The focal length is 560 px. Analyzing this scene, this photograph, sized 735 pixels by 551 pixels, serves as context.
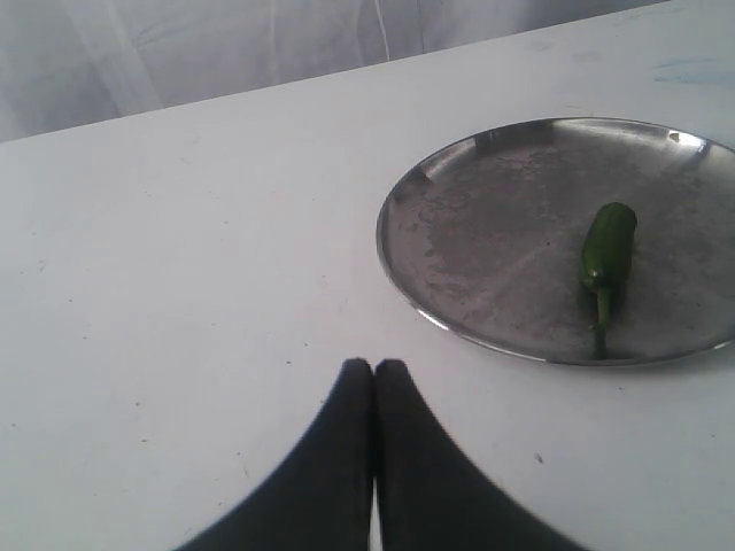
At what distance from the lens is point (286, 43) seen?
0.725m

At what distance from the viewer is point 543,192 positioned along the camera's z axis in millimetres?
415

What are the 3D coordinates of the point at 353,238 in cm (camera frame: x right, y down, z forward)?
(-0.9, -0.9, 41.5)

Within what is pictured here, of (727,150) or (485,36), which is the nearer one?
(727,150)

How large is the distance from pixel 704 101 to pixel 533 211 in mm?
234

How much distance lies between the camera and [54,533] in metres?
0.260

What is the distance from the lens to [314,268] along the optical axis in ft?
1.288

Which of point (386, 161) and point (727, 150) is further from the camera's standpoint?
point (386, 161)

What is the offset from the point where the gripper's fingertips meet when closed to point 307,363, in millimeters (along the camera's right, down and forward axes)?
(-35, 33, 202)

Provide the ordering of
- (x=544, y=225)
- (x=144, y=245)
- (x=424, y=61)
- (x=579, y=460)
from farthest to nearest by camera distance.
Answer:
(x=424, y=61)
(x=144, y=245)
(x=544, y=225)
(x=579, y=460)

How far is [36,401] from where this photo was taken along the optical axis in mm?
330

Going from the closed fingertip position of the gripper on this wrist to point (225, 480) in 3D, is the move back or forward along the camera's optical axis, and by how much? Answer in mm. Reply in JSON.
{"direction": "forward", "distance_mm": 149}

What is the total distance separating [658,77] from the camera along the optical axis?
0.562 m

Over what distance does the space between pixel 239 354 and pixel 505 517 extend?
287mm

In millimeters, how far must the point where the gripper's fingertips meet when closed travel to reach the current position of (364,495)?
47

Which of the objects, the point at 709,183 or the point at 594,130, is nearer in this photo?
the point at 709,183

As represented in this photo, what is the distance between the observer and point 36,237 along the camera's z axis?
0.486 meters

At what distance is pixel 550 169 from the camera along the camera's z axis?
436mm

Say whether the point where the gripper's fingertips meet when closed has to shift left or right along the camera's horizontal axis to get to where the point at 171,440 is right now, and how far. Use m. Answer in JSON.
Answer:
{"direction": "left", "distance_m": 0.101}

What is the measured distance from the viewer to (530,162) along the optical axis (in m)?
0.447

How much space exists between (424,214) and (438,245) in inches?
1.51

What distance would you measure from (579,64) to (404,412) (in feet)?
2.017

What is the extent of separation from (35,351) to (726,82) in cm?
61.1

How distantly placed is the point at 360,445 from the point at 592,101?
1.741ft

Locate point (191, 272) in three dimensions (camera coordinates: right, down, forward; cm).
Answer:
(-12.6, 1.6, 41.0)

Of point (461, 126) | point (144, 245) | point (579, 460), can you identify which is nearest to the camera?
point (579, 460)

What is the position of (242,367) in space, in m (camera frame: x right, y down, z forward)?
(-0.071, 0.068, 0.326)
